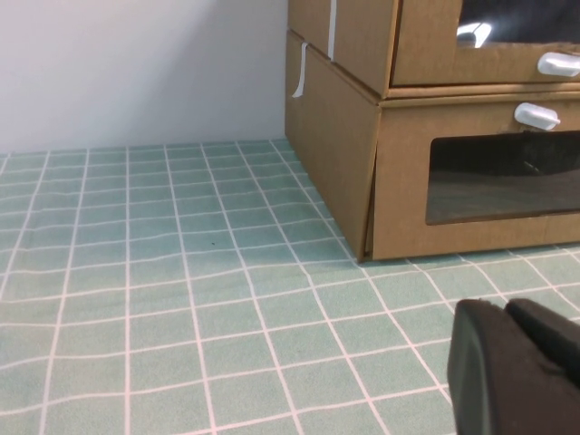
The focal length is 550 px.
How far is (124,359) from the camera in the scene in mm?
384

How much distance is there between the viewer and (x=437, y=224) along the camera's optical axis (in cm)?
49.1

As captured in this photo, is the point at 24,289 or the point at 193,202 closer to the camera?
the point at 24,289

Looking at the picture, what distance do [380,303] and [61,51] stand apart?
53.4cm

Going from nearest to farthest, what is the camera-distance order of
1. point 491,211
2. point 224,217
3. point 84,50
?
1. point 491,211
2. point 224,217
3. point 84,50

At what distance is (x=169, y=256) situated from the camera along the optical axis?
1.678ft

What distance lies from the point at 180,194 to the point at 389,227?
0.882ft

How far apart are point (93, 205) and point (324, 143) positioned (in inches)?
10.36

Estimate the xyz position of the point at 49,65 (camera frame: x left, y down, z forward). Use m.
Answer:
(0.306, -0.203, 0.718)

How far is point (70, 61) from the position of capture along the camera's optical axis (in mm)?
721

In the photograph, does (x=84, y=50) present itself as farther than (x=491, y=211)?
Yes

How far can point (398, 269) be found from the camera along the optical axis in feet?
1.608

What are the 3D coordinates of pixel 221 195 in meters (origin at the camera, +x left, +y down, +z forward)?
(0.075, -0.032, 0.639)

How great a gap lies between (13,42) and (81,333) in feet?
1.524

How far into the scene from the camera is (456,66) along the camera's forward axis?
1.417 ft

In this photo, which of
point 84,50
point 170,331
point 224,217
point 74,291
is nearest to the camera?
point 170,331

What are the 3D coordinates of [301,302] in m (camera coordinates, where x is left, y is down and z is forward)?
(-0.012, 0.064, 0.446)

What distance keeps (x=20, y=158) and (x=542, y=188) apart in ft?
2.080

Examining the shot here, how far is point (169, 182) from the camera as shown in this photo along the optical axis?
0.672 m

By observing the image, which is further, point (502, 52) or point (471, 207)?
point (471, 207)

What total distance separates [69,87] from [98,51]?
6.3cm

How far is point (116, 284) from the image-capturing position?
0.470 metres

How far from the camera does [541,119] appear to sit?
45.9 cm
